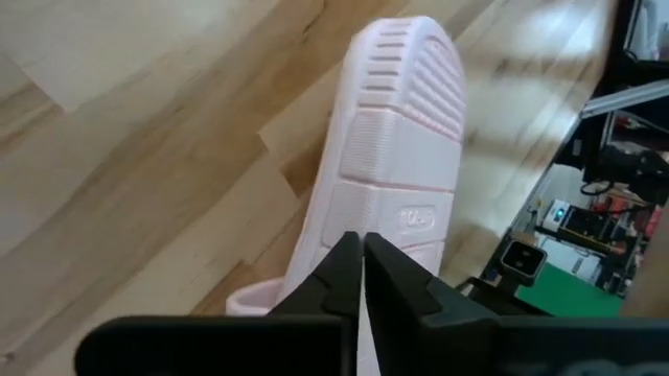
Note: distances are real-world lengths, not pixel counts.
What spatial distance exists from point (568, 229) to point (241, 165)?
4058mm

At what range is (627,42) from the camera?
22.29 inches

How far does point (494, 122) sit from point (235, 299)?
298 millimetres

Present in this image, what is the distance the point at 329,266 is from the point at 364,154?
0.203 ft

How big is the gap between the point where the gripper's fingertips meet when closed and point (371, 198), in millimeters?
25

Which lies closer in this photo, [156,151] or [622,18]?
[156,151]

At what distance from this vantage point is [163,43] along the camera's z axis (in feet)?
0.386

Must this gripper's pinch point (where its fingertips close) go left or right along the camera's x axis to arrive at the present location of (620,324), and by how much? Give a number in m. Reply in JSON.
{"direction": "right", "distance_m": 0.020}

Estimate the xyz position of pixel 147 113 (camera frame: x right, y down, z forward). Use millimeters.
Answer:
(-68, -28, 121)

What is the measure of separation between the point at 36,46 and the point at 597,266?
3820 mm

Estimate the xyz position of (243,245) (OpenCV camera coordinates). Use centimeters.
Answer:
(-4.7, 2.7, 16.8)

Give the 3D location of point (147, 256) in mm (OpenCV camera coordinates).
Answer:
(-77, 27, 137)

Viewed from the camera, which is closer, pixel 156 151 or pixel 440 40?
pixel 156 151

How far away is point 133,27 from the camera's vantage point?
0.110 meters

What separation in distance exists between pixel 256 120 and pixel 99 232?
0.246ft

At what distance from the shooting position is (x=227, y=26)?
13.1cm

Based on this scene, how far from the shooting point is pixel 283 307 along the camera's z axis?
2.43 inches

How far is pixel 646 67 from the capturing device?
0.569m

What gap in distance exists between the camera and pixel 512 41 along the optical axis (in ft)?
1.021

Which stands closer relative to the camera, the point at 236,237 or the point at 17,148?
the point at 17,148

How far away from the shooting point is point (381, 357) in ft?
0.274

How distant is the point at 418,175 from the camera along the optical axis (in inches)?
6.32

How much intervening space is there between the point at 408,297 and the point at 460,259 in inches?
13.75

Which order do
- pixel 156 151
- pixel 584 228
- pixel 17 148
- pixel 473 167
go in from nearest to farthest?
pixel 17 148, pixel 156 151, pixel 473 167, pixel 584 228

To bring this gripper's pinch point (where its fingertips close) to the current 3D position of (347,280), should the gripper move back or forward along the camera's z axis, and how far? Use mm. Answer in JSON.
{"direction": "back", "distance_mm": 37}

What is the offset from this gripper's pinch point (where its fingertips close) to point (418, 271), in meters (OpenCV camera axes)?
(0.008, -0.001, -0.033)

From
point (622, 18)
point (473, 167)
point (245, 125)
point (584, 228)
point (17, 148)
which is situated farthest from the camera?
point (584, 228)
